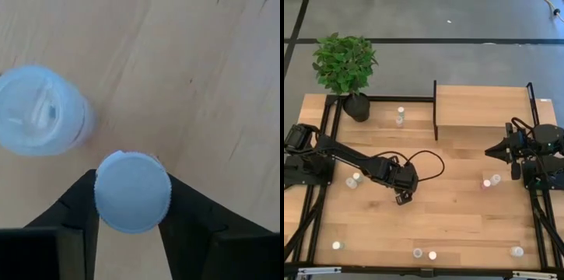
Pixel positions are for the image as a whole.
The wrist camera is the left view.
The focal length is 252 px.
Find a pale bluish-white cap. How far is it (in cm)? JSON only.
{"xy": [132, 193], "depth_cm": 8.5}
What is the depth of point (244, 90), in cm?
13.9
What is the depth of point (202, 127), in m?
0.141
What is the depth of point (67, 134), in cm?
9.0
